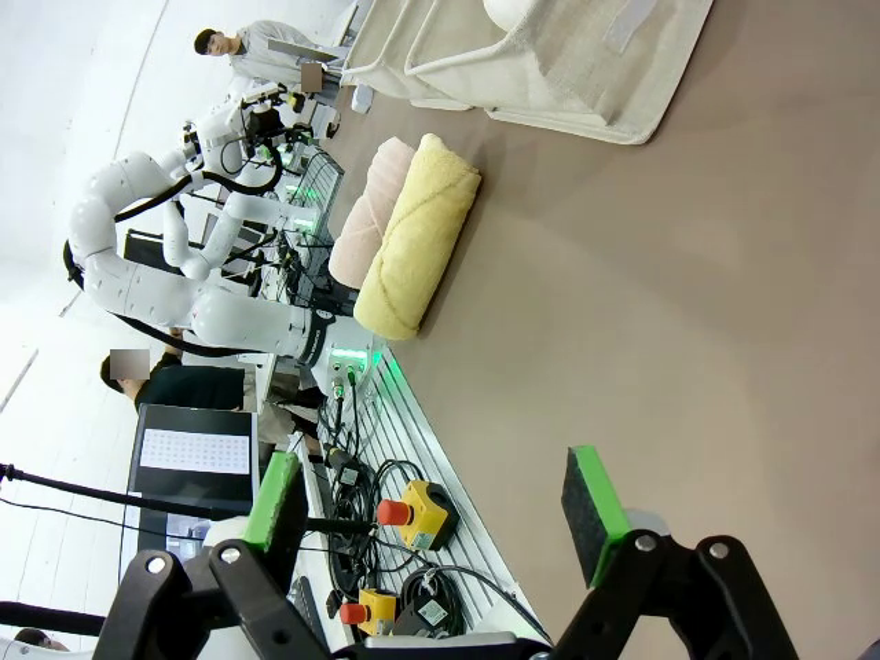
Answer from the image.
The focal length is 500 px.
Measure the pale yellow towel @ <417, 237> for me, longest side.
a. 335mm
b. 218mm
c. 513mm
b. 218mm
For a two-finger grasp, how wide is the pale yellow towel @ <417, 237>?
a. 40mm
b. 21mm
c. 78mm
c. 78mm
